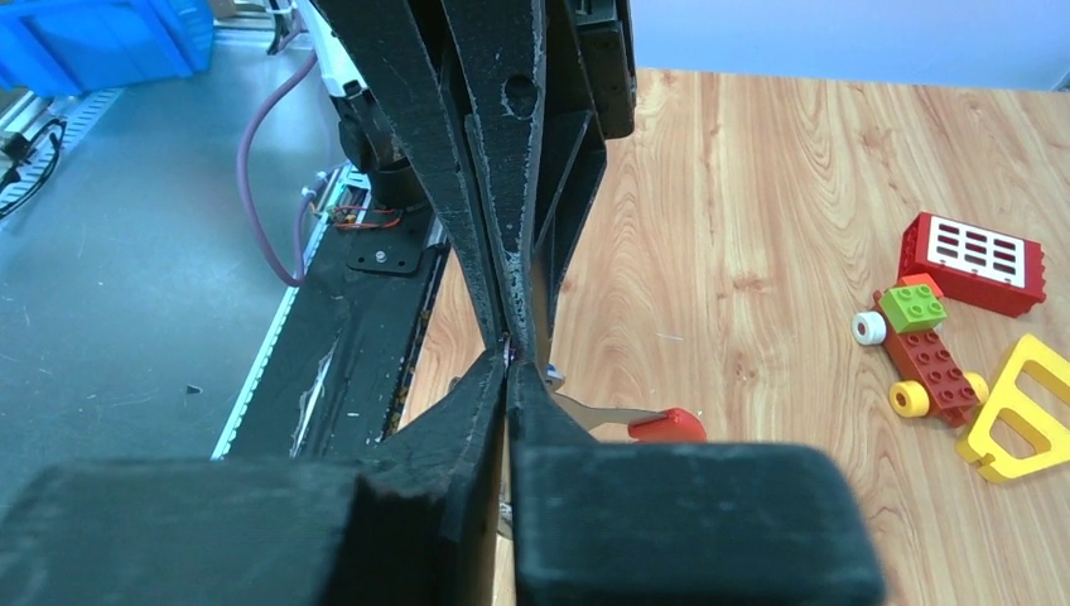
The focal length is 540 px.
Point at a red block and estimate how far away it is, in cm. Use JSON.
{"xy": [982, 264], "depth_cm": 45.9}
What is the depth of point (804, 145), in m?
0.594
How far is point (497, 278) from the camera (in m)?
0.143
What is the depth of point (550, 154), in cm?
15.5
